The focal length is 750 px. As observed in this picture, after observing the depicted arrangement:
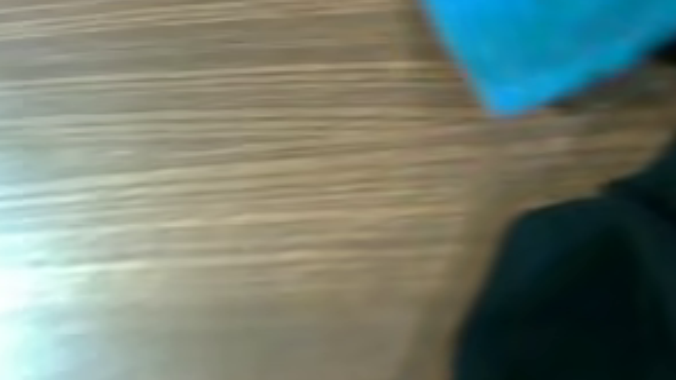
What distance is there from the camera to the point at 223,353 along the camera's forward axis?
0.216 meters

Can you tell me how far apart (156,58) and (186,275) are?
0.069m

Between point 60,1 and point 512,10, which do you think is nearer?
point 512,10

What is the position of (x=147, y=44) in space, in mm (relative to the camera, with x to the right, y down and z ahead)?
(-60, -46, 229)

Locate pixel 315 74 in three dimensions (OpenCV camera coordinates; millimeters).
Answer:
(-7, -34, 222)

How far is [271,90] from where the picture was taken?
223 mm

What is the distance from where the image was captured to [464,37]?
0.201m

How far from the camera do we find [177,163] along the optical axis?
0.224 meters

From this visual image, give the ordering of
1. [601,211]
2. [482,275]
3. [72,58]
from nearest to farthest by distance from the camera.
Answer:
1. [601,211]
2. [482,275]
3. [72,58]

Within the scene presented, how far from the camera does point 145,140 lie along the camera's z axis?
0.226 metres

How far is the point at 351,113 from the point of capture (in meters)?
0.220

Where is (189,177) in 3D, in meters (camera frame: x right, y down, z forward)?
(-0.046, -0.004, 0.223)

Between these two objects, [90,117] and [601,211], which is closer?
[601,211]

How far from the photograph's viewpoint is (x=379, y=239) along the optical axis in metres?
0.215

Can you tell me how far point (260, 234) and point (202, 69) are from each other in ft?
0.178

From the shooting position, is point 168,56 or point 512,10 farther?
point 168,56

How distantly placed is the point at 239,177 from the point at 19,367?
9.2 centimetres

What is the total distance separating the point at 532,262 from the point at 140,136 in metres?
0.119

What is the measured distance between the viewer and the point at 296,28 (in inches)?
8.83

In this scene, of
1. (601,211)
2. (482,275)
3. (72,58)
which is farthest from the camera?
(72,58)

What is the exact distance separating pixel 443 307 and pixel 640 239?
0.054 m

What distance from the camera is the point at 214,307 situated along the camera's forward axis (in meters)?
0.218
